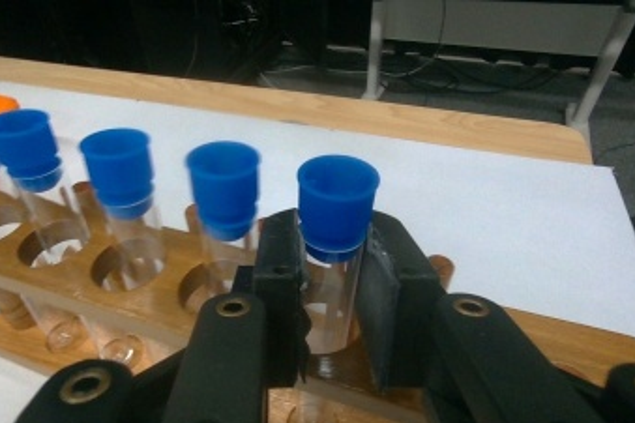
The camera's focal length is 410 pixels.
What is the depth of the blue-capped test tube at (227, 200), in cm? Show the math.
Real span ~ 2.8 cm
Edges: (220, 143), (237, 267)
Span in pixels = sqrt((237 - 220)**2 + (267 - 143)**2) = 125 px
Distance from the camera = focal length * real span / span in pixels = 410 * 2.8 / 125 = 9.2 cm
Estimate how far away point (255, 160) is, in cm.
8.9
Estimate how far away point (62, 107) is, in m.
0.401
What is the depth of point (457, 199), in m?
0.263
